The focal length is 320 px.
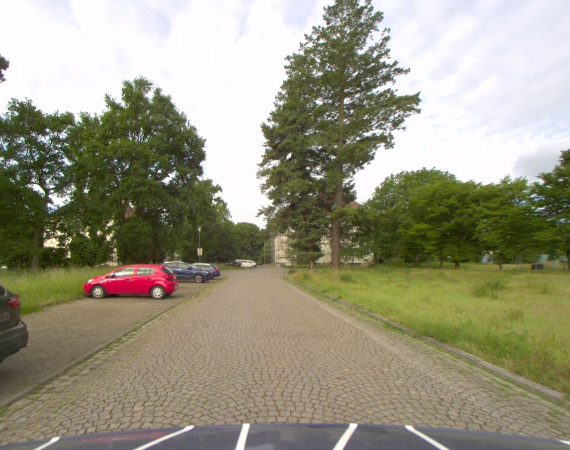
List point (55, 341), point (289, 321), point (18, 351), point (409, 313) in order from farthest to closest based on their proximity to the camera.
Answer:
point (409, 313)
point (289, 321)
point (55, 341)
point (18, 351)

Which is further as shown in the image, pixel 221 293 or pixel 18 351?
pixel 221 293

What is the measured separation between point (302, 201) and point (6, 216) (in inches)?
1142

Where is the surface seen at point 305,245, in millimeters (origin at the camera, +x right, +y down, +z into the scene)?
(1979, 2327, 35305)

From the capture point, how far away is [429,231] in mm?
40323

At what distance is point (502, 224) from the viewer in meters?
34.9

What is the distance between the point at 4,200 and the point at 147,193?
14.3 meters

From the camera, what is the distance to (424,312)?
9561 mm

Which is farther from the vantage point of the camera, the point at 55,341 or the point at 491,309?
the point at 491,309

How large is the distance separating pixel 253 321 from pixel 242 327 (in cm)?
85

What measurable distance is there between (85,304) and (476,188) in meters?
43.0

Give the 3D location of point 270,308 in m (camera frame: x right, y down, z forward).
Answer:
(-0.55, 2.84, 10.49)

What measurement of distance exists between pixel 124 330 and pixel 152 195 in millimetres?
43495

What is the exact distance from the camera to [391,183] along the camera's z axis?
6150 cm

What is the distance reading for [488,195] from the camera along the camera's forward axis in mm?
37630

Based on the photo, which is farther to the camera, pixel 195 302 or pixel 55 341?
pixel 195 302

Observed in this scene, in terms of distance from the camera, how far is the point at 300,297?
1423 cm

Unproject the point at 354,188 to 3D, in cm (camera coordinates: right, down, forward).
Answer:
(751, -395, 3803)

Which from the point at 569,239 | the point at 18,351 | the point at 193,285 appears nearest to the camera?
the point at 18,351

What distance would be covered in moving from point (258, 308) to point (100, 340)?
5.55m

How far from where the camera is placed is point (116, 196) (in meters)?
39.5

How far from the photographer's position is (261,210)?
133ft

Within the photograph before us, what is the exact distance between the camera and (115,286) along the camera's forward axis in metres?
12.2
